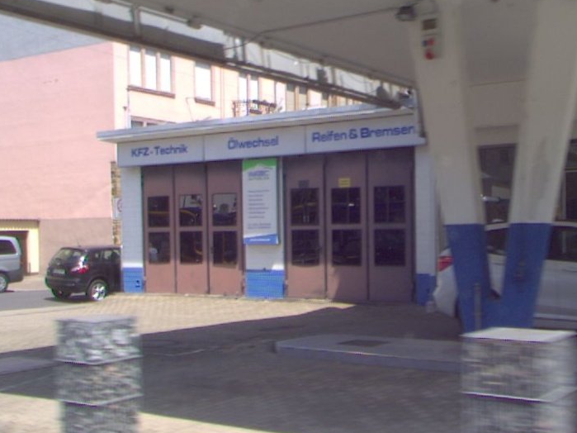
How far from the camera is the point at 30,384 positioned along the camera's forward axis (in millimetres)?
8408

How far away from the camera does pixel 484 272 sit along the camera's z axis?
8.83 m

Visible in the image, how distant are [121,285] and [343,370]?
17.1m

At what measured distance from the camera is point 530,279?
8440 millimetres

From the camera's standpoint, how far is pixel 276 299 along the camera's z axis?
18596 mm

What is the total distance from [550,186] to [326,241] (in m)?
9.86

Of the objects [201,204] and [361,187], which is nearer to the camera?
[361,187]

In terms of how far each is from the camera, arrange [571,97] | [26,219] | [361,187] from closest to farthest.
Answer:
[571,97]
[361,187]
[26,219]

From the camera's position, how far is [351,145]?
1738 centimetres

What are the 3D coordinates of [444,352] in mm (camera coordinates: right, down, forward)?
(1752, 1464, 8877)

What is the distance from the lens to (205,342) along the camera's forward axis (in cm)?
1127

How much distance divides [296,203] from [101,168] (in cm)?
2031

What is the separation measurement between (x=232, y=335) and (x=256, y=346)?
1577 millimetres

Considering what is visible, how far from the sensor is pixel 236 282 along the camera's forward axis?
775 inches

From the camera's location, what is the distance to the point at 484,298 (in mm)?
8772

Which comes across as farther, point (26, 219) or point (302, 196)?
point (26, 219)

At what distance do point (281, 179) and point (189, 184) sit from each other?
2933mm

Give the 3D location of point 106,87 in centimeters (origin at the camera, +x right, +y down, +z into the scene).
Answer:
(-803, -554, 3797)

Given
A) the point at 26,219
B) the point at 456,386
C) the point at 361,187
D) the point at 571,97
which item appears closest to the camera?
the point at 456,386

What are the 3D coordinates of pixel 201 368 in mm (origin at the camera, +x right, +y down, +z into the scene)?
(-934, 1612, 9062)

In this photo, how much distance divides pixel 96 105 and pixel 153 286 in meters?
18.9

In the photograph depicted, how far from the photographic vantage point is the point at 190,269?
67.6 feet

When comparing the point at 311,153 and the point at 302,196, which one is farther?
the point at 302,196
